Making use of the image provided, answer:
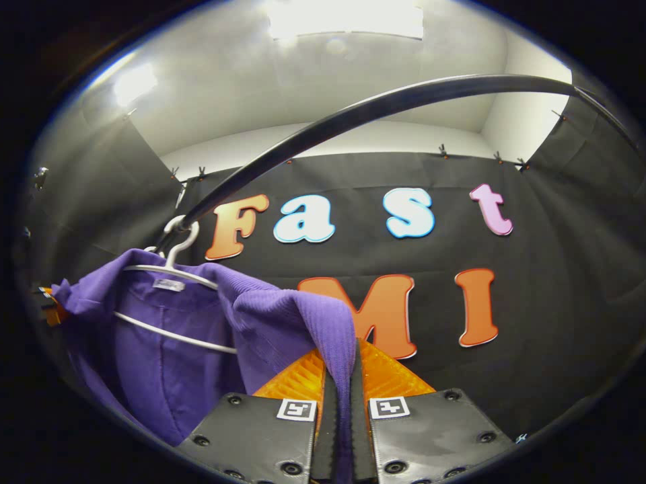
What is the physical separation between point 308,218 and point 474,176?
0.83 metres

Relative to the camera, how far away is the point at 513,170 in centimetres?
80.8

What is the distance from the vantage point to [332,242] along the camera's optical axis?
0.79 m

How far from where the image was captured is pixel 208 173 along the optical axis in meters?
1.12

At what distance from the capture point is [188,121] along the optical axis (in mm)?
1655

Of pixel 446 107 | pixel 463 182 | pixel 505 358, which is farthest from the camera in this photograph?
pixel 446 107

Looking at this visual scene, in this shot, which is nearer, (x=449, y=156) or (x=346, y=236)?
(x=346, y=236)

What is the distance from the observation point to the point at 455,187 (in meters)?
0.80

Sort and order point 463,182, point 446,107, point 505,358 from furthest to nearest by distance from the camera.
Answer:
point 446,107 > point 463,182 > point 505,358

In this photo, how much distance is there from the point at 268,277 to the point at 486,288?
32.13 inches

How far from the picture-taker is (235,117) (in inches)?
68.61

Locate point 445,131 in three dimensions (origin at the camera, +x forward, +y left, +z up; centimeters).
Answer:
(162.4, -118.1, 126.1)

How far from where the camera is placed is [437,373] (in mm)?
532

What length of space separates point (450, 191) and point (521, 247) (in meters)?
0.43

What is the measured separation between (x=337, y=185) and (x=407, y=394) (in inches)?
36.02

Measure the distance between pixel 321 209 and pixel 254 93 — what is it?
1676 millimetres

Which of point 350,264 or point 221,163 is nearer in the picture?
point 350,264

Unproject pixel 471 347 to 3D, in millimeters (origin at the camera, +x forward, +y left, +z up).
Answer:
(541, -513, -419)

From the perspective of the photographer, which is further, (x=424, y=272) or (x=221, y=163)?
(x=221, y=163)

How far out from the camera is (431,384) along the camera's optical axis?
0.52 metres

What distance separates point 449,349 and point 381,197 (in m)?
0.70

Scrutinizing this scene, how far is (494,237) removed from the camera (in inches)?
26.58

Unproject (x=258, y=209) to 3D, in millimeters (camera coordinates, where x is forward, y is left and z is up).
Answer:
(924, 287, 165)
